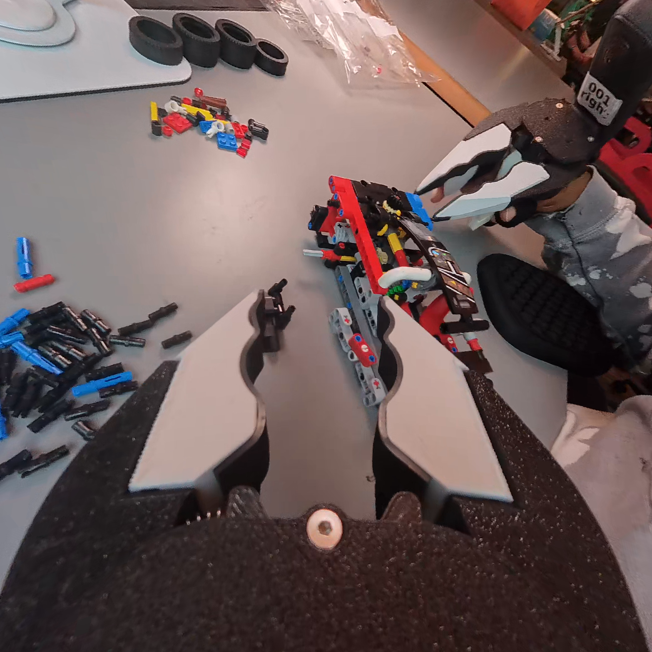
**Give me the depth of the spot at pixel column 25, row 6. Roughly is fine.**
0.23 meters.

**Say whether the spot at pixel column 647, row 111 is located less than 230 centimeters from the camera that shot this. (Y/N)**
N.

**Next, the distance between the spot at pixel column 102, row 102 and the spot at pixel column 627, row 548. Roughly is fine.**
0.47 meters.

